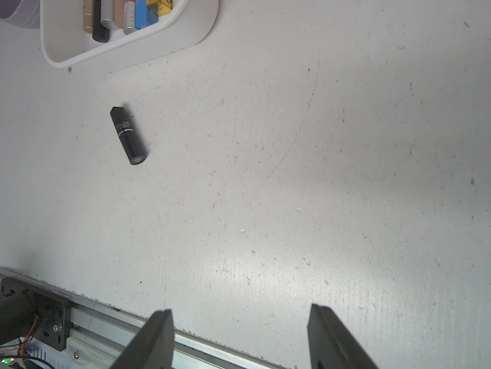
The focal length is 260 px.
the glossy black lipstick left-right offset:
Left 0.121 m
